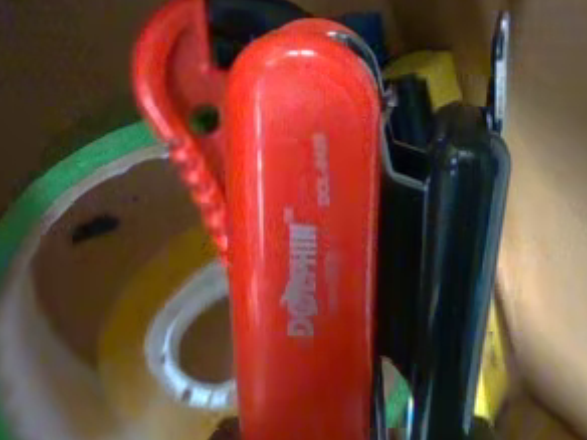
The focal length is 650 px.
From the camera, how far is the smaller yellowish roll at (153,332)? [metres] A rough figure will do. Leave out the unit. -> 0.15
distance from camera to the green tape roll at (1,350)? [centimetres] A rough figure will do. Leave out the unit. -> 12
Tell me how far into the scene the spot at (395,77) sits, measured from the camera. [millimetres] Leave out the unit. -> 156
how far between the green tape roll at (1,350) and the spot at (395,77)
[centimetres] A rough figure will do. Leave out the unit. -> 10
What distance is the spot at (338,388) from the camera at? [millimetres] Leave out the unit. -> 68
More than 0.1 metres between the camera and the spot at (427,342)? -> no
